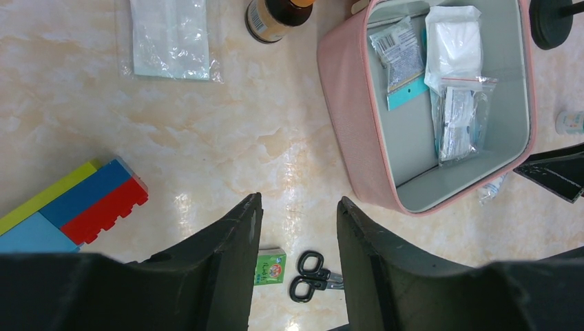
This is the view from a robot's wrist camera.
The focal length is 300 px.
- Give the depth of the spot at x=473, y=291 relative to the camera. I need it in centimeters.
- 3.8 cm
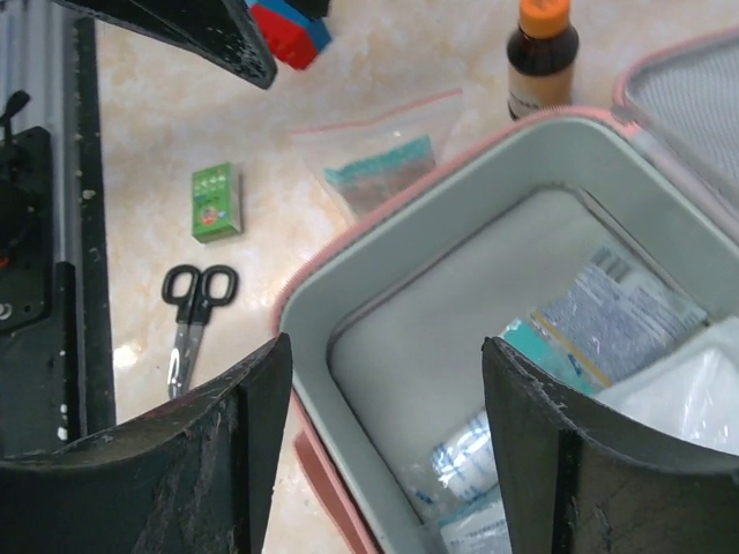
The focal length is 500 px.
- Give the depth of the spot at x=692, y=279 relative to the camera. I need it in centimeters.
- 27.0 cm
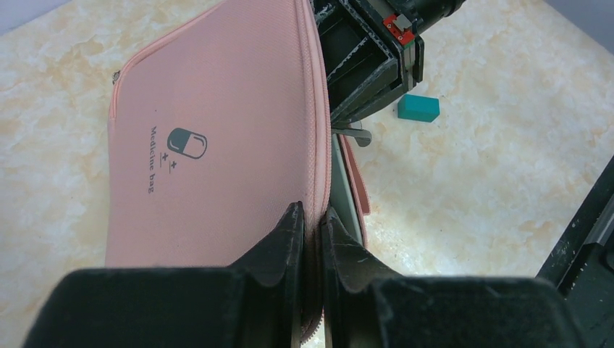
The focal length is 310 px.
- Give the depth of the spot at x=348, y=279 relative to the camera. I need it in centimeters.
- 6.7 cm
